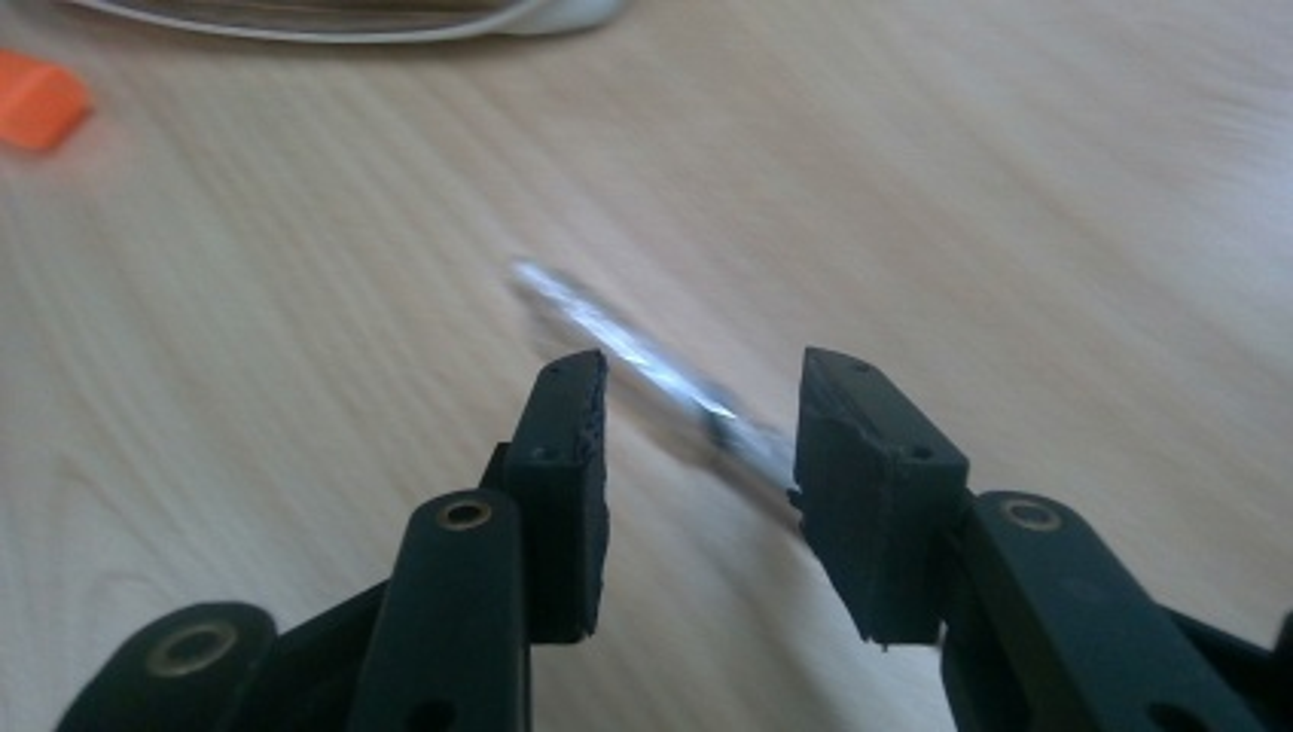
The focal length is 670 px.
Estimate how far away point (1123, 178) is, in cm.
15.9
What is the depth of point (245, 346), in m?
0.15
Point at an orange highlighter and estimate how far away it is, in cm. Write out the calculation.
Location: (41, 89)
Opposite edges: (45, 62), (45, 147)
Size in pixels = 147 - 62 = 85 px
True size ≈ 2.3 cm
Distance from the camera = focal length * true size / size in pixels = 670 * 2.3 / 85 = 18.1 cm
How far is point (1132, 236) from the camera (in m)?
0.15
